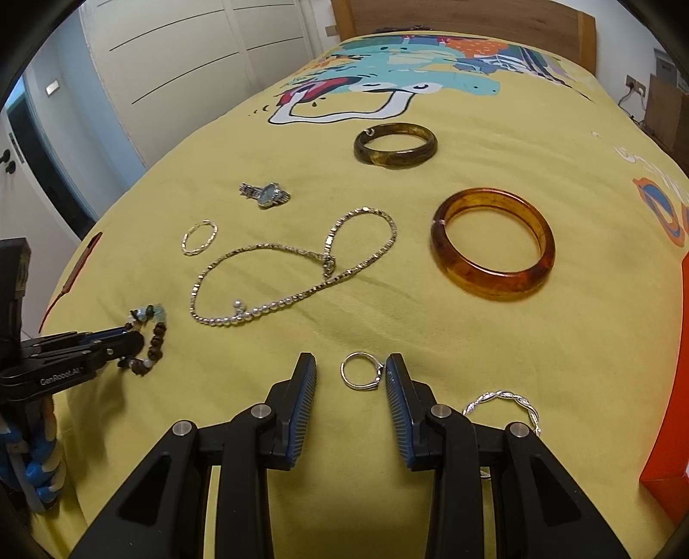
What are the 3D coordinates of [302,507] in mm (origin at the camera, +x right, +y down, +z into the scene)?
(-20, 92, 85)

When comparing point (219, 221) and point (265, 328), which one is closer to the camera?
point (265, 328)

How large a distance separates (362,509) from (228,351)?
0.109 metres

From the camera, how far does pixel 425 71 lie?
1.454ft

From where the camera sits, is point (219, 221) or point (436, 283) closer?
point (436, 283)

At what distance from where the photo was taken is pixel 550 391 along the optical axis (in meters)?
0.087

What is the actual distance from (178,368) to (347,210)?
0.509ft

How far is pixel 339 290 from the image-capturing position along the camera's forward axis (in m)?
0.142

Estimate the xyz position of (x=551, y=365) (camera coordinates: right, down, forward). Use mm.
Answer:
(92, 33, 93)

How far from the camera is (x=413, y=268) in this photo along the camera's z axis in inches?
5.46

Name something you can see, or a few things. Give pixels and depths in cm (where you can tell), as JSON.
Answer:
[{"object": "yellow printed bedspread", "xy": [430, 344], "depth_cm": 11.5}, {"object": "wooden headboard", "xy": [473, 16]}, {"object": "silver ring", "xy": [360, 376]}]

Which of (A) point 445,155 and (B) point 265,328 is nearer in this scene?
(B) point 265,328

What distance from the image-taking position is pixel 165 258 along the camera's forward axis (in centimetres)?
20.5

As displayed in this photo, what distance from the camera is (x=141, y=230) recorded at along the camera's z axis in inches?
10.28

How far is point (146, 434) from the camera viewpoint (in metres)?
0.116

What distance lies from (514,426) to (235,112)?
0.771 m

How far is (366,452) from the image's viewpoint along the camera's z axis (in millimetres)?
95

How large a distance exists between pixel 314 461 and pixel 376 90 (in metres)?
0.456
